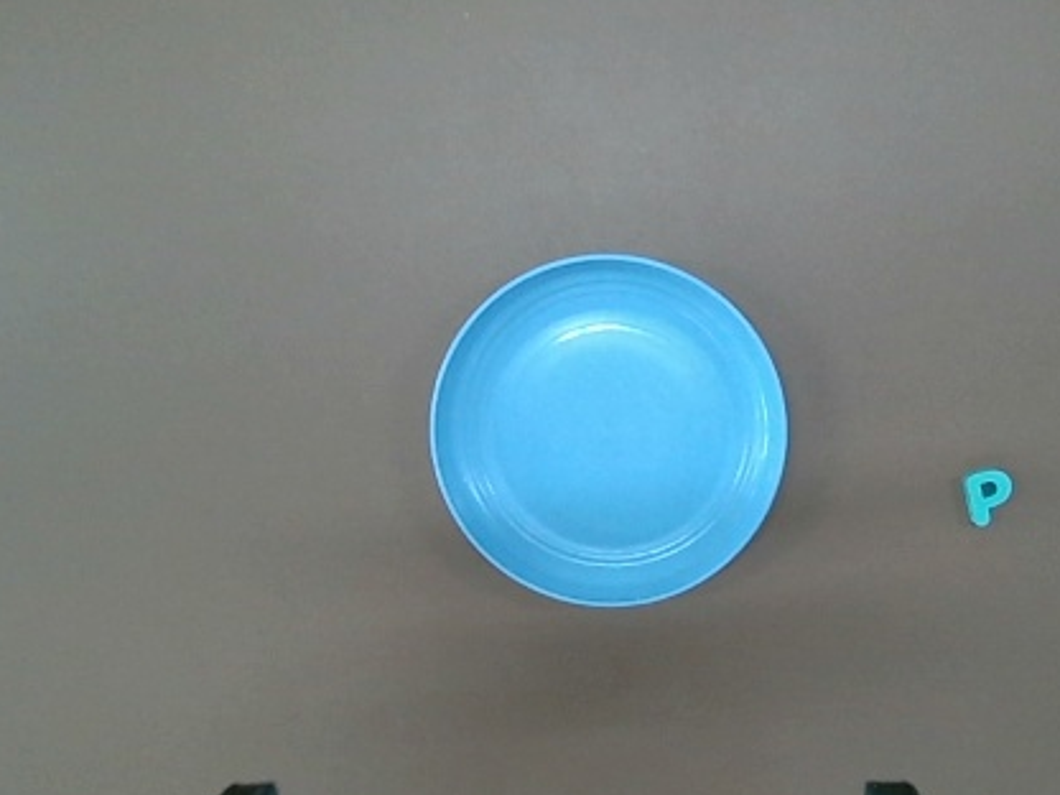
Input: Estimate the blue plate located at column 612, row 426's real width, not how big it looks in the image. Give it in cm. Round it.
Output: 20 centimeters
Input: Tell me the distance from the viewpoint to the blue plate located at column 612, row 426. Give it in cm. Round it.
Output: 56 centimeters
